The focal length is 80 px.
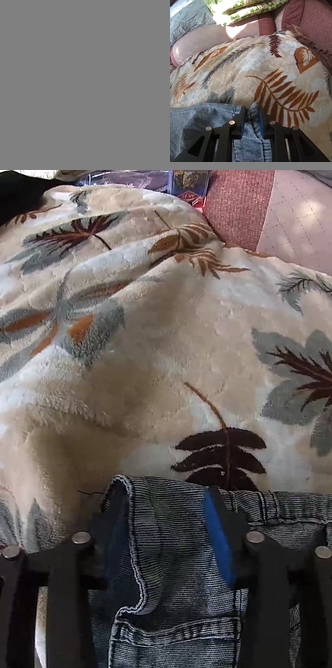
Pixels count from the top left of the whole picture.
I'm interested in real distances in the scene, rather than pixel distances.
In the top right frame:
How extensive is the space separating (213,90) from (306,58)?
12.00 inches

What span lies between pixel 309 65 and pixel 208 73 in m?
0.326

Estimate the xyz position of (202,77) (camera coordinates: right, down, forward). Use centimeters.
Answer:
(-15.9, -1.5, 21.8)

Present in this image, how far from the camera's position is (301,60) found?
0.203m

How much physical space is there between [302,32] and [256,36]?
0.792ft

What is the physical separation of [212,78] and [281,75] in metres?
0.193

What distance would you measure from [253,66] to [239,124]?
15.9 centimetres

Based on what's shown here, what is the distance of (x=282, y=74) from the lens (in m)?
0.180

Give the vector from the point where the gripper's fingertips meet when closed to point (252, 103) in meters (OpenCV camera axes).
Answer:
(0.001, -0.003, 0.021)

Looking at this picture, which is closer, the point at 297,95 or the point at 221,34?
the point at 297,95

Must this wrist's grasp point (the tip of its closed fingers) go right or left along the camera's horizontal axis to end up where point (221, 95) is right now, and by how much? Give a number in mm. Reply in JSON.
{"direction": "left", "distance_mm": 70}

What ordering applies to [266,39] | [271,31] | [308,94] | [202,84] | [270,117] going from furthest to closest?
[271,31] → [266,39] → [202,84] → [308,94] → [270,117]

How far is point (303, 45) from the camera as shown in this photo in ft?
0.814

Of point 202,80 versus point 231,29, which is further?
point 231,29

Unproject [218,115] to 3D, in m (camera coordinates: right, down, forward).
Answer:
(-0.064, 0.065, 0.127)

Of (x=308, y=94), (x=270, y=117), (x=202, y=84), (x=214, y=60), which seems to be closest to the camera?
(x=270, y=117)

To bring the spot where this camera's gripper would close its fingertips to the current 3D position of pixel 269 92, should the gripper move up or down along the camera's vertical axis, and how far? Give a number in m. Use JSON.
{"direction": "up", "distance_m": 0.024}

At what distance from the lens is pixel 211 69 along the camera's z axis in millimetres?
234

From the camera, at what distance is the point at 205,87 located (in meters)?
0.191

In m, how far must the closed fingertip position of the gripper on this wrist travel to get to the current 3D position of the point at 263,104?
0.031

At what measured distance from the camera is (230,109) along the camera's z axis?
130 mm

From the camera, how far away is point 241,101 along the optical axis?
15.2 centimetres

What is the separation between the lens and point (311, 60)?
0.196m

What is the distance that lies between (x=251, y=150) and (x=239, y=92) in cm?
11.9

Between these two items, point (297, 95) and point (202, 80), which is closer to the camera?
point (297, 95)

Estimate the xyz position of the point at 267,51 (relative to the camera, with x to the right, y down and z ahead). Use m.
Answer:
(0.056, -0.101, 0.244)

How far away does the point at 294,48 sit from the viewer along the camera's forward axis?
24.7cm
